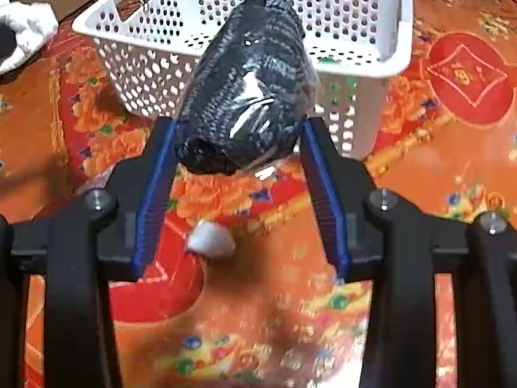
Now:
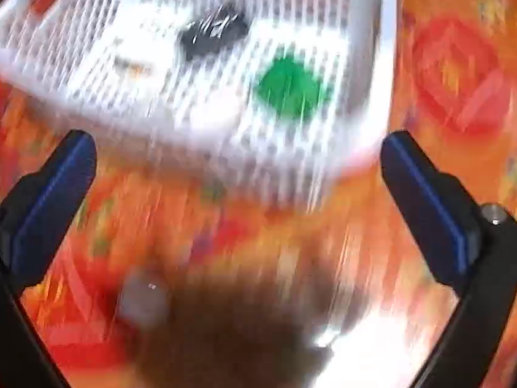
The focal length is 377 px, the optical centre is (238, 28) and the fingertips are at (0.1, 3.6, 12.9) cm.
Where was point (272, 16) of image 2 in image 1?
[315, 26]
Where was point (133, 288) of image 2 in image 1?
[201, 237]
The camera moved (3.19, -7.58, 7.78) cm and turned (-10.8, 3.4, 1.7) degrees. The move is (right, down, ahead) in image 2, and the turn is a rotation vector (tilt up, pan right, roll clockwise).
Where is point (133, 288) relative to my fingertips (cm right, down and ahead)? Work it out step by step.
Match in image 1: (201, 237)
Lens distortion: too large to triangulate
Depth ~ 22.3 cm
Right of the camera ~ -7.7 cm
Down from the camera ~ 19.3 cm
Offset = (right, down, depth) - fingertips = (-7.7, 19.3, 22.3) - (0.1, 3.6, 12.9) = (-7.8, 15.7, 9.4) cm
If I closed now, would that point be between the fingertips? no
